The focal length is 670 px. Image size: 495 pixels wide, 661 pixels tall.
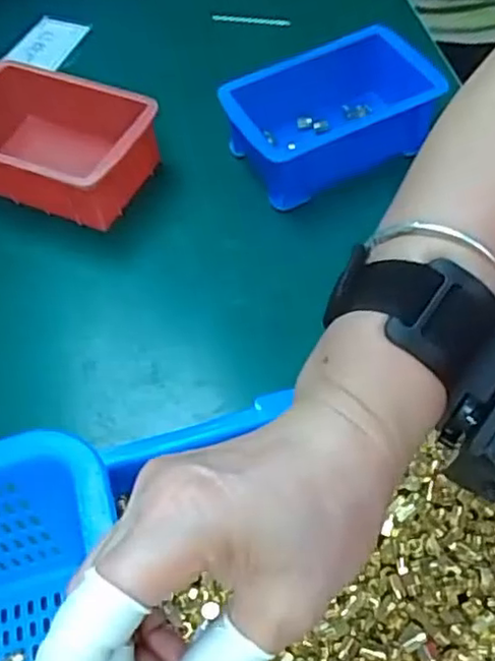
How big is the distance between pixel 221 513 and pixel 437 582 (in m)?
0.177

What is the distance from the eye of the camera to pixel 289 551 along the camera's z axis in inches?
7.48

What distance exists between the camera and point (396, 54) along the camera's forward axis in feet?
1.829

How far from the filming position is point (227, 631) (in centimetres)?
19.7

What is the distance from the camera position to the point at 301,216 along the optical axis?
51.1 cm

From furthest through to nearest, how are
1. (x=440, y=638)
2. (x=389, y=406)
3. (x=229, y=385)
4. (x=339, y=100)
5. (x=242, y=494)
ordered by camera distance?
(x=339, y=100)
(x=229, y=385)
(x=440, y=638)
(x=389, y=406)
(x=242, y=494)

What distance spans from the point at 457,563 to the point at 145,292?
0.907 feet

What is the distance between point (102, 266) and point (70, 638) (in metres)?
0.358

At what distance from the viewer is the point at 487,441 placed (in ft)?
0.742

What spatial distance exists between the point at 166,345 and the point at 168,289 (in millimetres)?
47

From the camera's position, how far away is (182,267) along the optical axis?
0.495m

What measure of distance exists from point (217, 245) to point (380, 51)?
0.681 feet

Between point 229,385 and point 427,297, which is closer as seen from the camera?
point 427,297

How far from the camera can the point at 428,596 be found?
1.009ft

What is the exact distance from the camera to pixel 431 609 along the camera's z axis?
302mm

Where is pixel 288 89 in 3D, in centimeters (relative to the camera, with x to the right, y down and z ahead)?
(3.2, -18.4, 54.2)

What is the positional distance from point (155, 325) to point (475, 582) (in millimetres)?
262

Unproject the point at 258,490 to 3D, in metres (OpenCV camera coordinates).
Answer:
(0.003, 0.047, 0.191)

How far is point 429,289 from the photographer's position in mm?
223

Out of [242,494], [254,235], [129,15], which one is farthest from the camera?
[129,15]

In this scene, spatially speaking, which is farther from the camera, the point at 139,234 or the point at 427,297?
the point at 139,234

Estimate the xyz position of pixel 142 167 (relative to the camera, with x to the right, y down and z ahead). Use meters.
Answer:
(-0.082, -0.126, 0.545)
